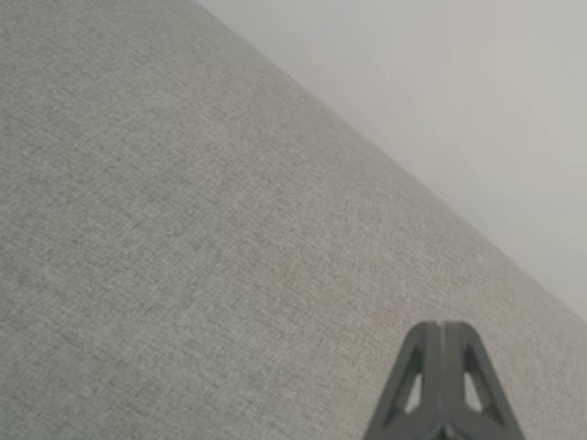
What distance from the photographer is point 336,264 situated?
297 millimetres

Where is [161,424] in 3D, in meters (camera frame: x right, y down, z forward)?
(-0.042, 0.068, 0.202)

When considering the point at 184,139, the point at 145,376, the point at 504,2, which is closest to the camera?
the point at 145,376

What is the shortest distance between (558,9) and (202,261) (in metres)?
0.463

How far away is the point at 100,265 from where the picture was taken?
0.761 ft

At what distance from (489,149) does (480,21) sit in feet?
0.457

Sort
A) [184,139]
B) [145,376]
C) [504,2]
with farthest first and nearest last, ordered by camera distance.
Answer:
[504,2] → [184,139] → [145,376]

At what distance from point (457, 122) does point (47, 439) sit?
52.2 centimetres

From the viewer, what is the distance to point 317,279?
282mm

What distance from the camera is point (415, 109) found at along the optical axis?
2.029ft

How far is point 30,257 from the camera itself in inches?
8.72

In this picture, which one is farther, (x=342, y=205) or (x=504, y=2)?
(x=504, y=2)

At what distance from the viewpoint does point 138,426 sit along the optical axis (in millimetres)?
198

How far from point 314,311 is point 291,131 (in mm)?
152

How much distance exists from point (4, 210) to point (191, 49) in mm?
198

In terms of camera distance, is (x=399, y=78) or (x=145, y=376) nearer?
(x=145, y=376)

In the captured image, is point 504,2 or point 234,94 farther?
point 504,2

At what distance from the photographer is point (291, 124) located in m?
0.389

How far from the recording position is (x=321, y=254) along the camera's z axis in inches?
11.71

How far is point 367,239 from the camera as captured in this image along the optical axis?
329 mm

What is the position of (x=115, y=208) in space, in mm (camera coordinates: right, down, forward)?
(-69, -4, 254)

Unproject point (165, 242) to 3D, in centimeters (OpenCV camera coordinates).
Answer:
(-5.0, 1.0, 25.3)

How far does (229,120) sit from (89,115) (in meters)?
0.082
